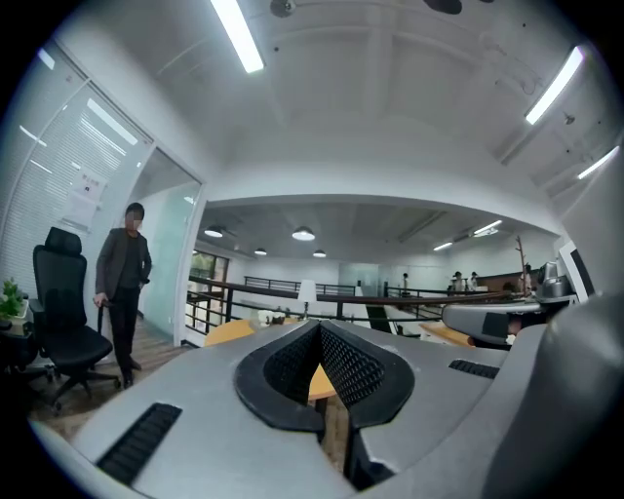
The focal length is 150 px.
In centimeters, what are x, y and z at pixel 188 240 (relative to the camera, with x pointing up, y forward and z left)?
(13.1, 164.3, 171.0)

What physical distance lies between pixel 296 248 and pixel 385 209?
4.036 meters

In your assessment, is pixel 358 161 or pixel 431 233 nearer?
pixel 358 161

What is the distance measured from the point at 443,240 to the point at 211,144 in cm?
856.9

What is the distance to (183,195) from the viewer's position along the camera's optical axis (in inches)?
62.23

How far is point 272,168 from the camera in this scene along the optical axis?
6.304 feet

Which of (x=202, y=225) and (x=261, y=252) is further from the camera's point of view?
(x=261, y=252)

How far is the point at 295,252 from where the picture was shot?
6667mm

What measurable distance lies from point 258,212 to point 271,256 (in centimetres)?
259.6

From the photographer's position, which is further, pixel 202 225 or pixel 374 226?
pixel 374 226

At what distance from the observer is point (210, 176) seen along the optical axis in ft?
6.072

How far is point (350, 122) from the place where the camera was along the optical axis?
189.3 centimetres

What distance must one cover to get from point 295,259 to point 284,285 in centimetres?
128.8

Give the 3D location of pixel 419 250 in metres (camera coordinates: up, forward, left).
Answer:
(-0.052, 6.451, -5.158)

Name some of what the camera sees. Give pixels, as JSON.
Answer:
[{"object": "person", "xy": [126, 273]}]

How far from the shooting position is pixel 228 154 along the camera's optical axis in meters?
2.104

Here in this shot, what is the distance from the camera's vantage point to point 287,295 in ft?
5.036

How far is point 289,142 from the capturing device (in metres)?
1.996
